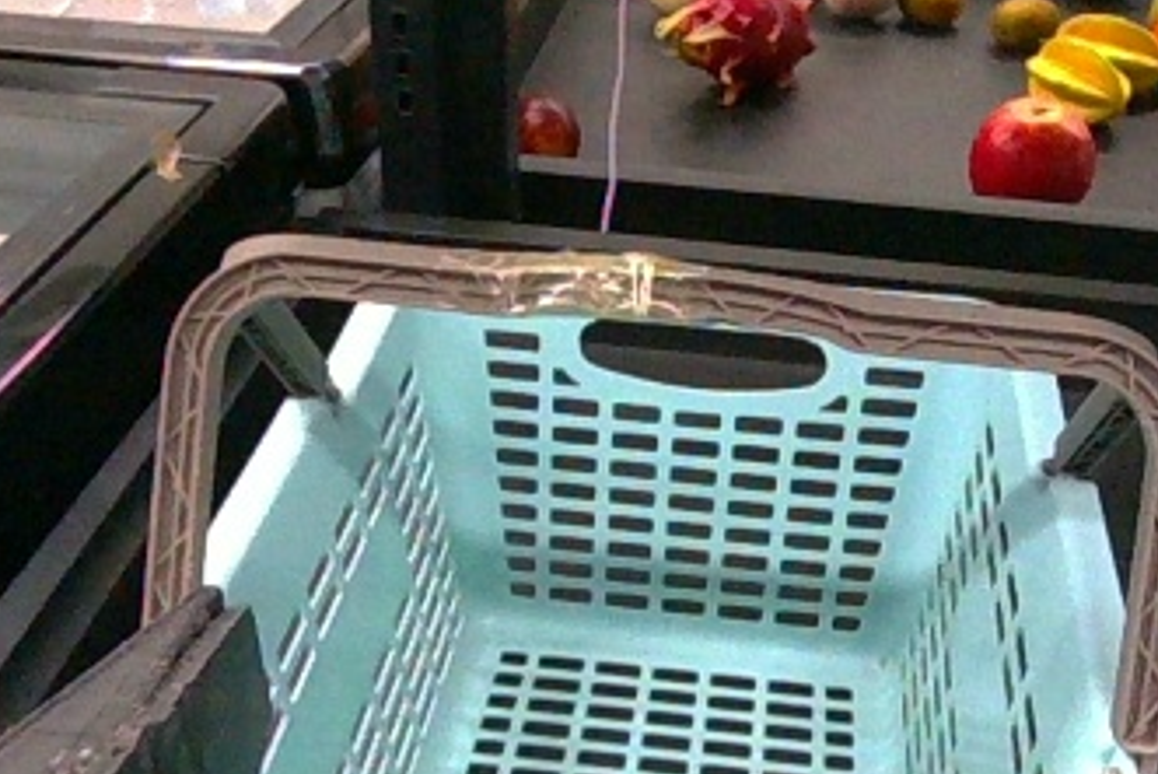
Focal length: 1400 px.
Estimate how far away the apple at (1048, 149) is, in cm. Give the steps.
Physical size ≈ 9.4 cm
Opposite edges: (975, 142), (1096, 155)
Size in pixels = √((1096 - 975)² + (155 - 142)²) = 122 px
Depth = focal length × physical size / size in pixels = 1400 × 9.4 / 122 = 107.9 cm
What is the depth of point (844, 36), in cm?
144.0
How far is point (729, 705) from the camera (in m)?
0.67
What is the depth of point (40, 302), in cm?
65.5
